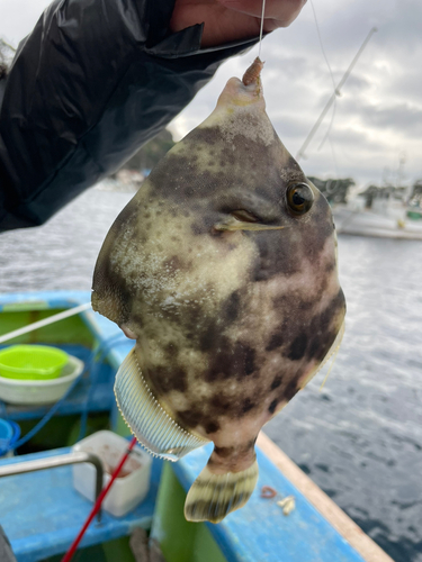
Estimate the true distance between the filefish seen at (221, 296) and the surface at (183, 418). 7.5 centimetres.
Determine the additional camera distance of the surface at (29, 70) over the filefish seen at (221, 296). 9.6 centimetres.
Of the surface at (105, 61) and the surface at (225, 214), which has the smaller depth? The surface at (225, 214).
Please tell me the depth of the surface at (183, 418) as seen from the camera. 33.3 centimetres.
